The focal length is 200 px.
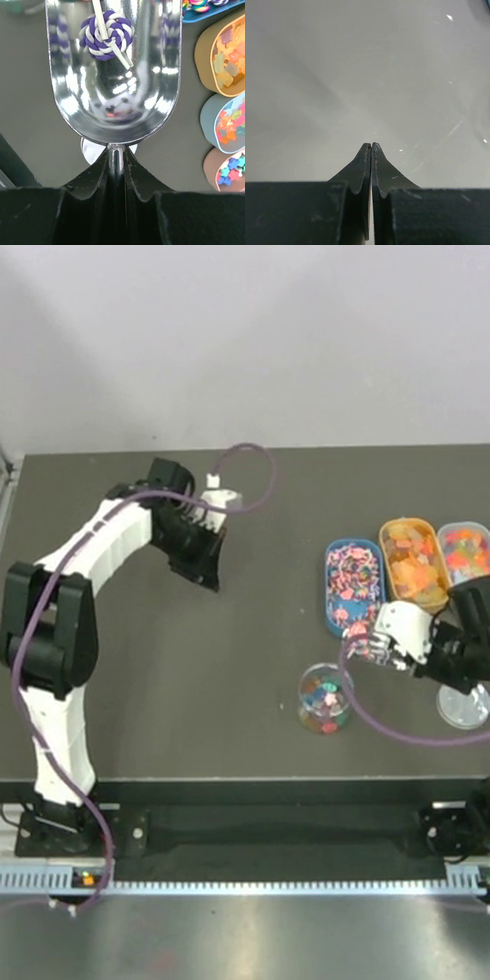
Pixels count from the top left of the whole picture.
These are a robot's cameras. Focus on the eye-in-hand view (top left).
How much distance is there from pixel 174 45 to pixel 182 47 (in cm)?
20.8

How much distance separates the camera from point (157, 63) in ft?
0.329

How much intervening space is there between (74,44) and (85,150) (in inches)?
8.06

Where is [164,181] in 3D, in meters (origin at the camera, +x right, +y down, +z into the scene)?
(0.078, 0.111, 0.372)

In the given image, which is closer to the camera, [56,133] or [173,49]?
[173,49]

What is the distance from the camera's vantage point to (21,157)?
272 millimetres

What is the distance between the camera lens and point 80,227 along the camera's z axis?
0.126ft

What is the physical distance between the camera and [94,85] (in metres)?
0.101

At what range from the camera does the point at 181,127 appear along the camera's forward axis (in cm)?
33.6

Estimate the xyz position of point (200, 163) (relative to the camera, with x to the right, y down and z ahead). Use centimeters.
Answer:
(14.9, 7.8, 38.2)

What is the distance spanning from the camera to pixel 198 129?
348 mm

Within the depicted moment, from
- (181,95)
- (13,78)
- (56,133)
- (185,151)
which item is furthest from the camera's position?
(185,151)

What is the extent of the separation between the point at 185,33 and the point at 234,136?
0.669 ft

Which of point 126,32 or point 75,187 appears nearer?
point 75,187

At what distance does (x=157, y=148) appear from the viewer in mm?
336

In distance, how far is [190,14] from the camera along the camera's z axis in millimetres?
250

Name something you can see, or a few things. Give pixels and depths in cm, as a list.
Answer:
- metal scoop (115, 87): 10.2 cm

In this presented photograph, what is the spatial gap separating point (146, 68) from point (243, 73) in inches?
11.10
